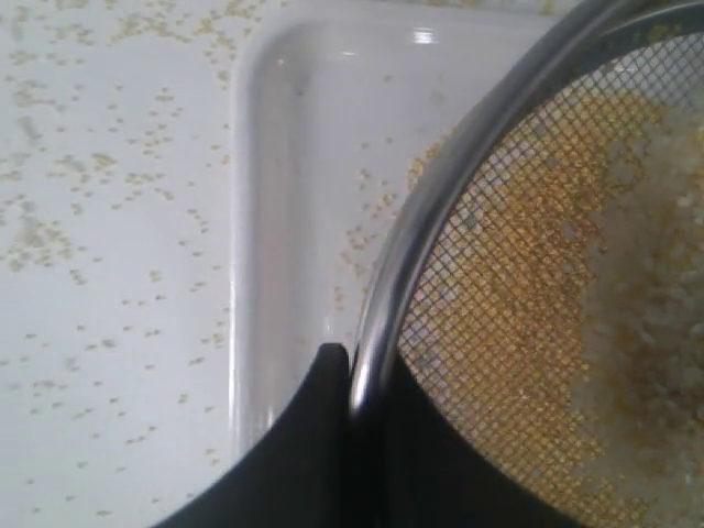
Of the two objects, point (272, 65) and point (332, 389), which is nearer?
point (332, 389)

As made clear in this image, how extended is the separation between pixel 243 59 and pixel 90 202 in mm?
67

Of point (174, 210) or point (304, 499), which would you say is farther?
point (174, 210)

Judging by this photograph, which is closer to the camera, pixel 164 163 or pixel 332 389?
pixel 332 389

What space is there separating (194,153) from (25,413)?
9.9 centimetres

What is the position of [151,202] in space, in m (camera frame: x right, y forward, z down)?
(-0.064, 0.176, -0.012)

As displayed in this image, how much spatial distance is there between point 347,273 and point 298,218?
0.03 m

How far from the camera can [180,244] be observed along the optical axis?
0.18 meters

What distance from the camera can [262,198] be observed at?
17.7 cm

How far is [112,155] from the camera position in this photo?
17.3 centimetres

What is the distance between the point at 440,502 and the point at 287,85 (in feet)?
0.47

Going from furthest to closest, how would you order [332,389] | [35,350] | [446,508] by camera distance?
[35,350]
[332,389]
[446,508]

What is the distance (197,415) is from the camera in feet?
0.60

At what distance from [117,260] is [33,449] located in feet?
0.22

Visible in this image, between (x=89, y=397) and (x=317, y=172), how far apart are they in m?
0.10

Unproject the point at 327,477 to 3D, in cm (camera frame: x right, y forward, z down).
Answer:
(-0.3, 6.9, 3.0)

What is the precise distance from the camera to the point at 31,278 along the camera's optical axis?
17.3 centimetres

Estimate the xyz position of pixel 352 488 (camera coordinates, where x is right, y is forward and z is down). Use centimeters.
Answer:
(0.0, 9.0, 4.1)

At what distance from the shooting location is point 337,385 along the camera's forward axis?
3.76 inches

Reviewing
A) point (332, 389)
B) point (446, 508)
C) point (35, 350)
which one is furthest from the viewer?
point (35, 350)

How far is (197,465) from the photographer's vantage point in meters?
0.18

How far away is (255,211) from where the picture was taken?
0.581 ft

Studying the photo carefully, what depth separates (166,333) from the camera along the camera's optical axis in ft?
0.59
